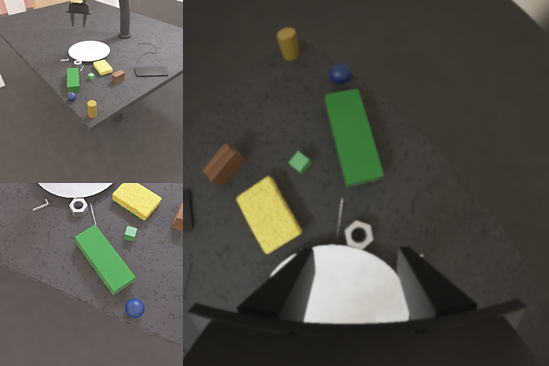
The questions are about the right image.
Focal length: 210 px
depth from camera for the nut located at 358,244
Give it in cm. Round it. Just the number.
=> 30
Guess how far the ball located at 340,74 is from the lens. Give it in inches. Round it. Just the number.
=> 13
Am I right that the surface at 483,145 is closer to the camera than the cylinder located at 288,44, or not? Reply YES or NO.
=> NO
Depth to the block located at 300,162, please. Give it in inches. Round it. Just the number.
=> 12
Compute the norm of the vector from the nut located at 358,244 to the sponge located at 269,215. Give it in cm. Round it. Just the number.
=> 14
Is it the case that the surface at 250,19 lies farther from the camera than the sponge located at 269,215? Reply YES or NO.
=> YES
